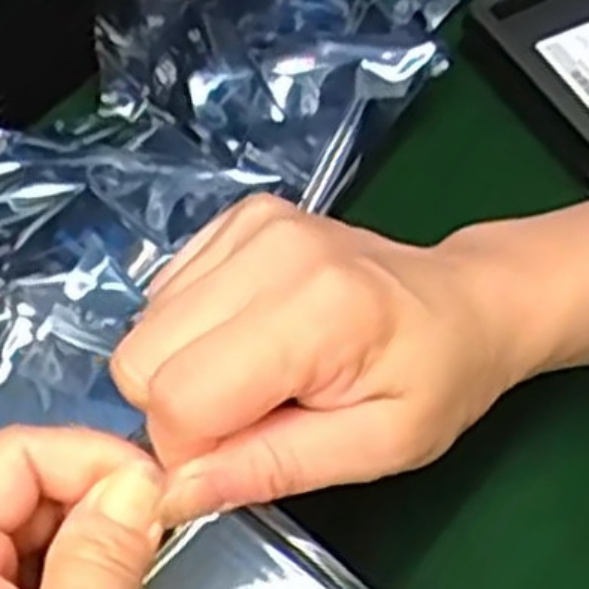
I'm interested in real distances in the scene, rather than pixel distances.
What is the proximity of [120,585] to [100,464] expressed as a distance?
0.097 ft

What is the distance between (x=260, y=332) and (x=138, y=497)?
0.169ft

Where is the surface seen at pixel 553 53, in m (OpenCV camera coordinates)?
(0.103, -0.096, 0.426)

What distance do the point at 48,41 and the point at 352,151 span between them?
11.9cm

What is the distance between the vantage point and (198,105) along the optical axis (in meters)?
0.396

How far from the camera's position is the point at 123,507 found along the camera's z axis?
252mm

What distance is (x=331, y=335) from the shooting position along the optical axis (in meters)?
0.239

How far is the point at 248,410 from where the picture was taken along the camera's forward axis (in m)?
0.237

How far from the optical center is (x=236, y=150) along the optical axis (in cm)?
39.2

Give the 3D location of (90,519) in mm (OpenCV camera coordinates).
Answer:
(-48, 53, 250)

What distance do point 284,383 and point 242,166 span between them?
0.170 metres

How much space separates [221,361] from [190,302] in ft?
0.074

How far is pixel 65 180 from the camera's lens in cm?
39.2

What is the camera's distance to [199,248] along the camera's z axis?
0.279 m

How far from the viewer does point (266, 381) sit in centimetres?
23.5

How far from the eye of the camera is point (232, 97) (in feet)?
1.270

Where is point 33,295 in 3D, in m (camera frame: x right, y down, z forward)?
(-0.089, 0.000, 0.370)
